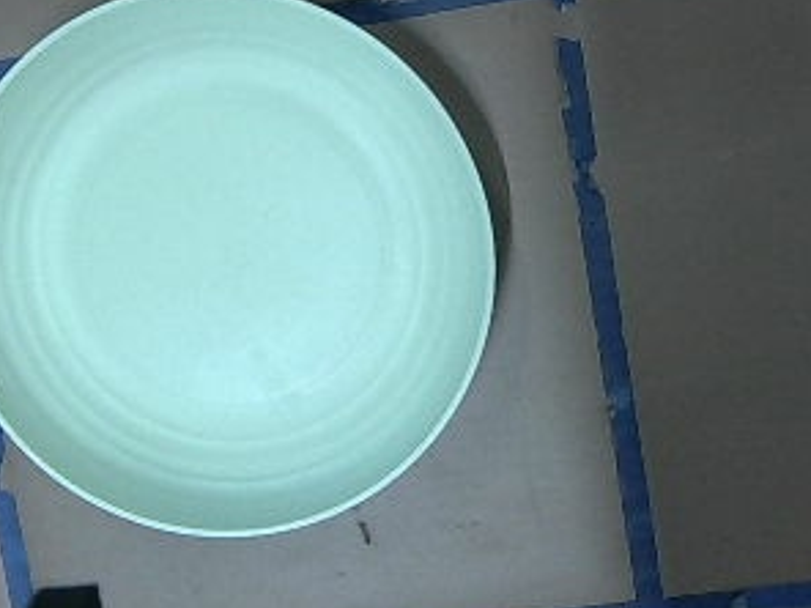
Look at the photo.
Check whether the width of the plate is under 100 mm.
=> Nope.
